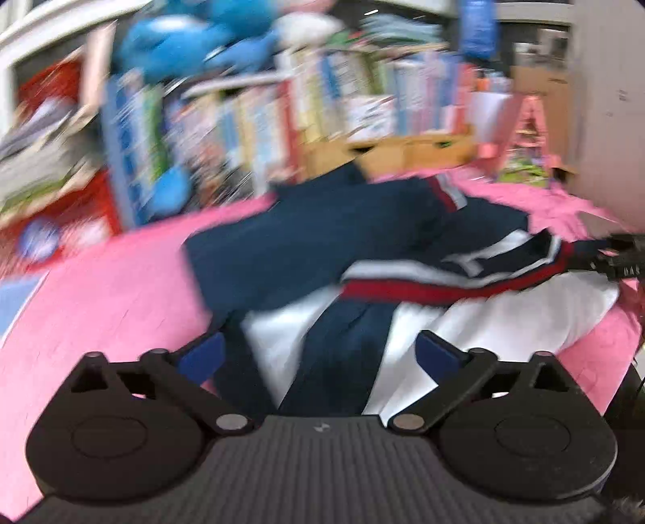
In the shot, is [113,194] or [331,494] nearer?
[331,494]

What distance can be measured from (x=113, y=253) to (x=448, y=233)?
53.0 cm

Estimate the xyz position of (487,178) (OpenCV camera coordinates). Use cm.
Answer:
(39.6, -19.9, 62.5)

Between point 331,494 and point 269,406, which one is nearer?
point 331,494

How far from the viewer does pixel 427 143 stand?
655mm

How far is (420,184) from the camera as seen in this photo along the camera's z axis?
1.534 ft

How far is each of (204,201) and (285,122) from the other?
8.58 inches

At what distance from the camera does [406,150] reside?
0.643 meters

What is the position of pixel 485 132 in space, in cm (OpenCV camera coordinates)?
(43.8, -34.7, 66.8)

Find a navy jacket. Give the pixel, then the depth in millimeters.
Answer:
[315, 242], 350 millimeters

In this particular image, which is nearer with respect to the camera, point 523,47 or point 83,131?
point 83,131

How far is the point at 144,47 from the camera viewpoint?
1.125ft

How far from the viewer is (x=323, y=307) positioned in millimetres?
280

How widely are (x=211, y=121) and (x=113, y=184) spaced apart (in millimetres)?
211

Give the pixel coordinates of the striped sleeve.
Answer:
(464,282)

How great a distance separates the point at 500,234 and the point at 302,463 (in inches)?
17.01

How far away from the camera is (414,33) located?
1.909ft

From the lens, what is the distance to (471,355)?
0.089 m

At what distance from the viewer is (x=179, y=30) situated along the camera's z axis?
1.190 ft
